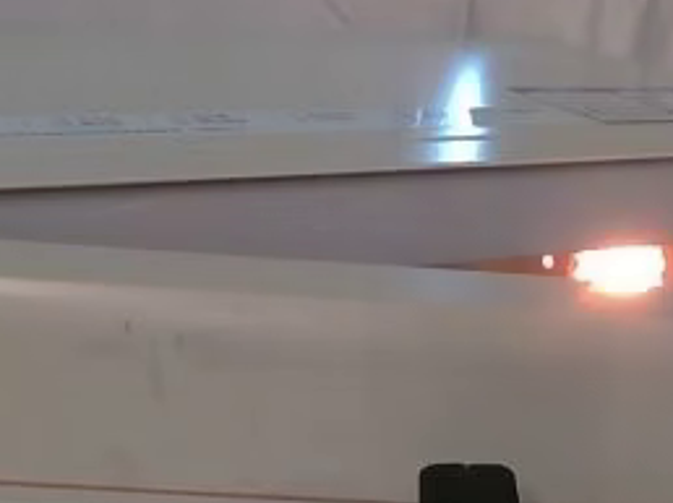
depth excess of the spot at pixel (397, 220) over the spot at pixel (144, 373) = 8.6 cm
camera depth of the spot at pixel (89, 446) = 19.1 cm
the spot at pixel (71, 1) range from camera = 53.6 cm
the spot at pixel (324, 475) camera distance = 19.2 cm
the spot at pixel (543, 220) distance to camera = 29.1 cm
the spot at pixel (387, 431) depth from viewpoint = 19.0 cm
